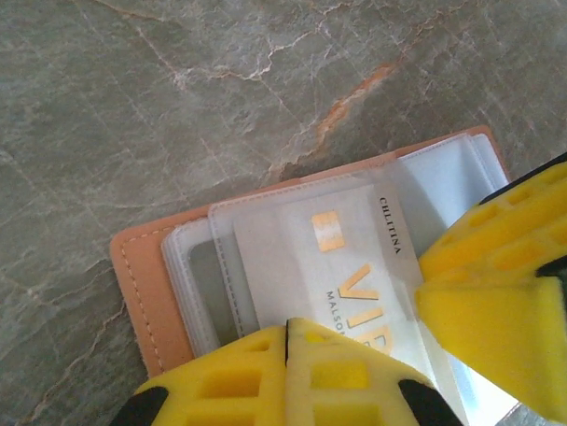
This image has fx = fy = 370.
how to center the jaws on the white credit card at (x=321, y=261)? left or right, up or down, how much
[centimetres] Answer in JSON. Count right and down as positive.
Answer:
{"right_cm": 0.8, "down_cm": -1.2}
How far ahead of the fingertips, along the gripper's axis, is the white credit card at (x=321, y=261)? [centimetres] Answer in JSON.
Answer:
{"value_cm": 1.8}
